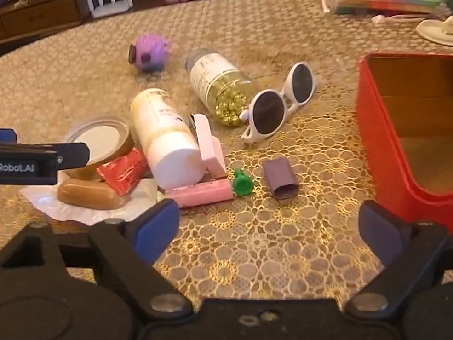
**Which direction, left or right as seen in the image, should the pink tube be nudged to get it farther from the purple block at pixel (281, 176)?
Options: right | left**
left

**Sweeping the purple block at pixel (281, 176) away from the pink tube means moving it which way in the image, left or right?
Options: left | right**
right

